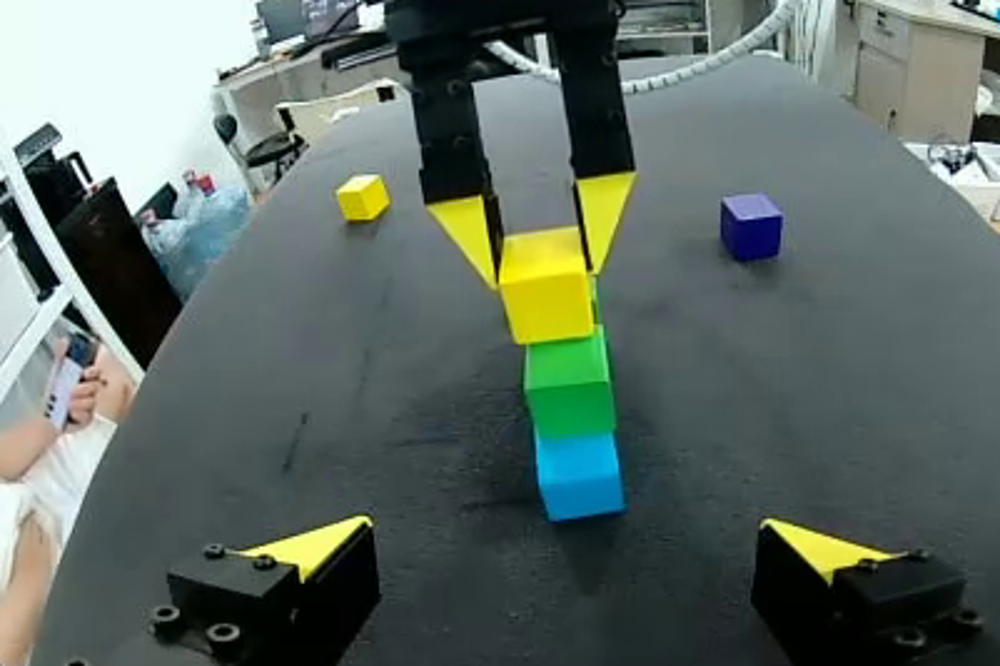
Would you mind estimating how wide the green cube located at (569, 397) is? 30 mm
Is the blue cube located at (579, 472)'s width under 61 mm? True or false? true
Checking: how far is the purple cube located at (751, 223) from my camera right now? 297 mm
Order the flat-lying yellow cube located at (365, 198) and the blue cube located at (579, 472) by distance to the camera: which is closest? the blue cube
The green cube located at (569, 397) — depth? 186 mm
